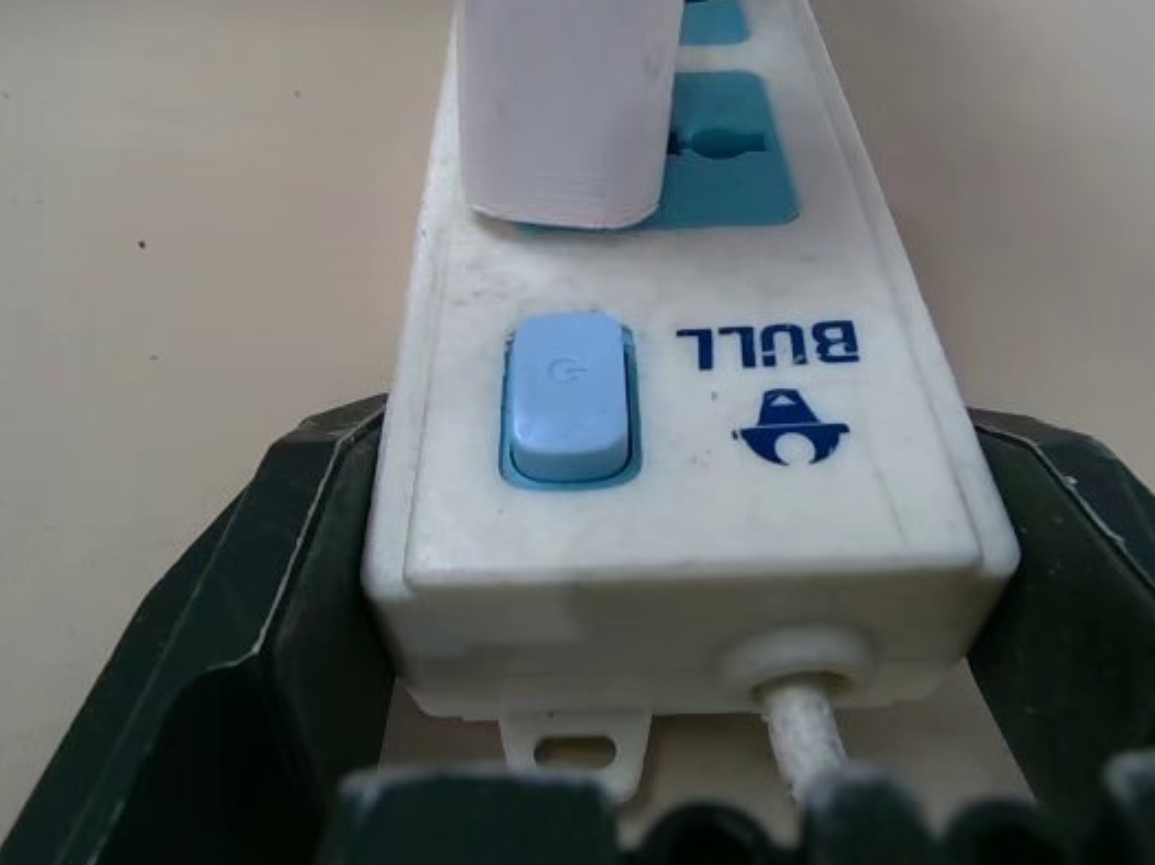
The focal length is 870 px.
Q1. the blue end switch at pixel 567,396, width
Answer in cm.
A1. 1.2 centimetres.

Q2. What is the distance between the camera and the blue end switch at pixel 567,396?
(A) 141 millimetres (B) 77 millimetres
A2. (B) 77 millimetres

